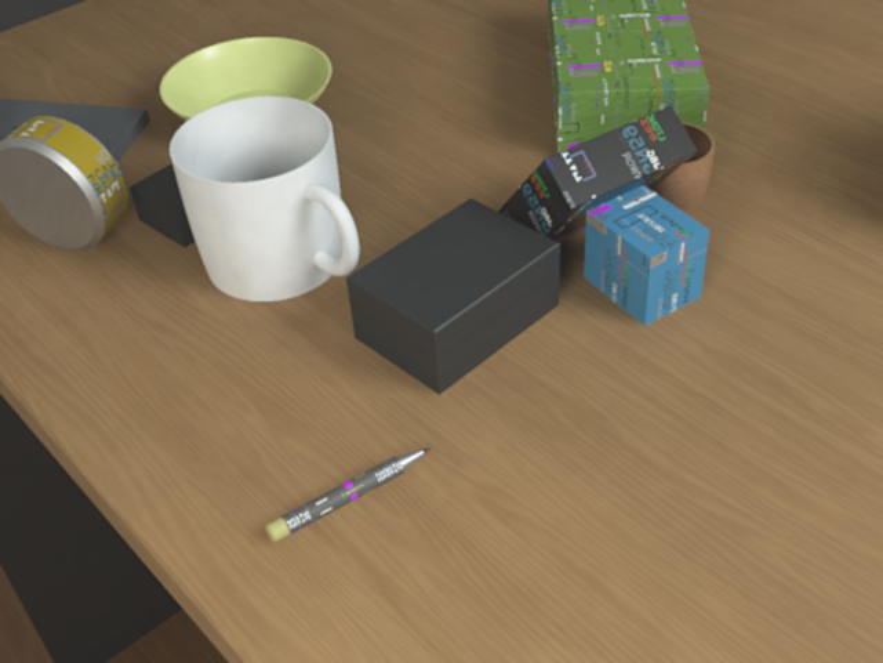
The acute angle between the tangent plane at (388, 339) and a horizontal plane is 90 degrees.
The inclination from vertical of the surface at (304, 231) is 2 degrees.
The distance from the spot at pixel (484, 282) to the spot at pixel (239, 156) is 205 millimeters.
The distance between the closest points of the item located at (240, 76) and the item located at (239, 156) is 73 millimeters.
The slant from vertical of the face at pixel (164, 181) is 90 degrees.
